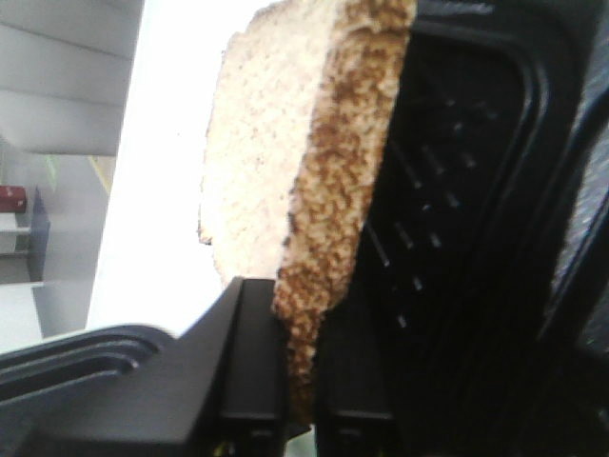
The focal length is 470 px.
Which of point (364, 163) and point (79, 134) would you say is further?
point (79, 134)

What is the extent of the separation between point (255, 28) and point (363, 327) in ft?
0.429

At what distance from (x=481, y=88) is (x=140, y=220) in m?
0.422

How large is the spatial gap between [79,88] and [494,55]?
119.9 centimetres

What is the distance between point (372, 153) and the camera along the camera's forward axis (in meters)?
0.088

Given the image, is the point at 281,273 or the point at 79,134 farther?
the point at 79,134

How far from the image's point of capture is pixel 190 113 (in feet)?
1.305

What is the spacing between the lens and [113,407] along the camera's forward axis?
6.5 centimetres

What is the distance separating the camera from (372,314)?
0.322ft

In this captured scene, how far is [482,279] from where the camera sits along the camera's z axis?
4.85 inches

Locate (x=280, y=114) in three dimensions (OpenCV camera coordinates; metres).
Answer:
(-0.008, -0.029, 0.148)

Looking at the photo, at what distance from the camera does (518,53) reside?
11.6 cm

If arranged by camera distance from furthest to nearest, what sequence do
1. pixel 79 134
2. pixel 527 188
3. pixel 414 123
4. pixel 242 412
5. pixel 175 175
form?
1. pixel 79 134
2. pixel 175 175
3. pixel 414 123
4. pixel 527 188
5. pixel 242 412

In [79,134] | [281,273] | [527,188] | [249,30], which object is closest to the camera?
[281,273]

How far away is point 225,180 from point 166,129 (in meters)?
0.273

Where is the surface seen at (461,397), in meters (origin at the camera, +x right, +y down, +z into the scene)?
(0.042, 0.051, 0.126)

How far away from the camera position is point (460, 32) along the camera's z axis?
129 mm

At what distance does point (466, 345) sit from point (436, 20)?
0.300 ft

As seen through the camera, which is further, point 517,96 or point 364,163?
point 517,96

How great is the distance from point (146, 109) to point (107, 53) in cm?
78.8

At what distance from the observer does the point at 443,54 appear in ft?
0.441

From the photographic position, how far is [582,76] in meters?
0.104

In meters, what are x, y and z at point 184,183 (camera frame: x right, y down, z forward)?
(-0.105, -0.021, 0.404)
